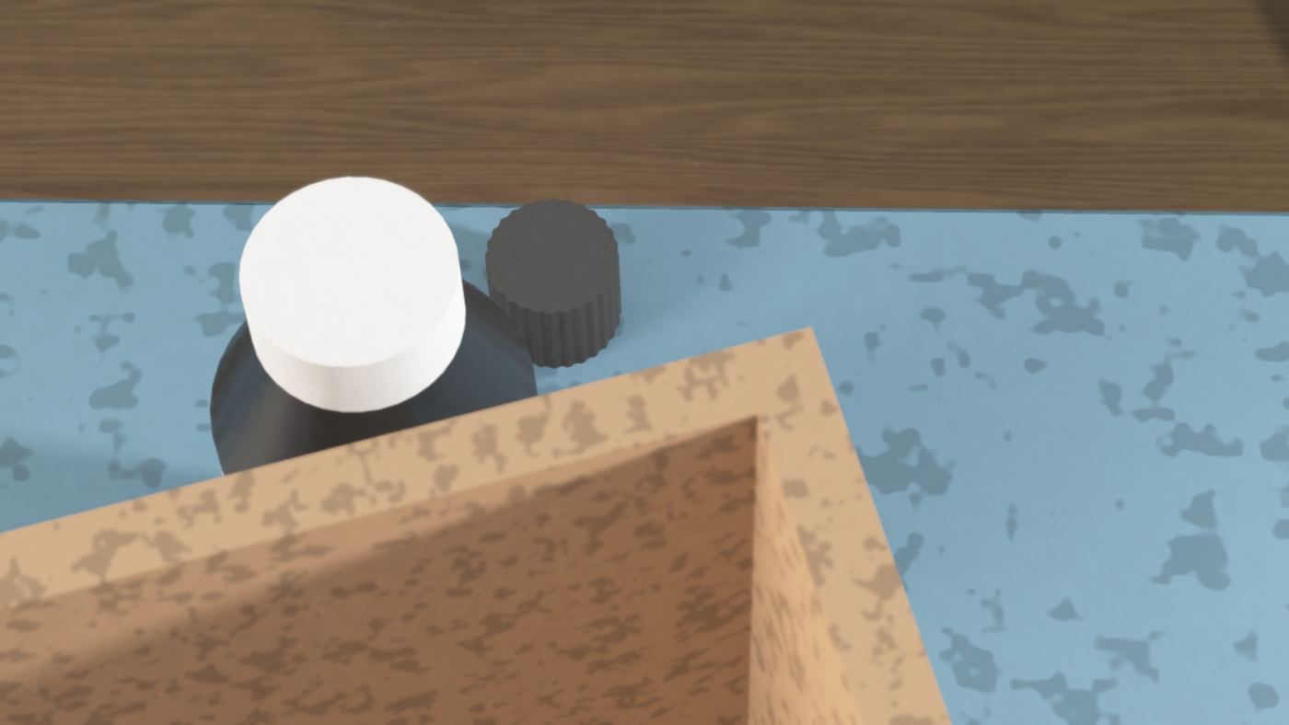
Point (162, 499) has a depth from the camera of 12.6 in.
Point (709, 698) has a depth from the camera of 15.1 in.
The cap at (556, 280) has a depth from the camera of 22.3 in.
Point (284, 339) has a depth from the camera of 17.3 in.
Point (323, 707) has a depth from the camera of 14.0 in.
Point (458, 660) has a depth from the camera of 14.0 in.
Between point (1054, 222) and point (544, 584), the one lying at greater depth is point (1054, 222).
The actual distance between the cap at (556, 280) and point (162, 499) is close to 9.8 in.
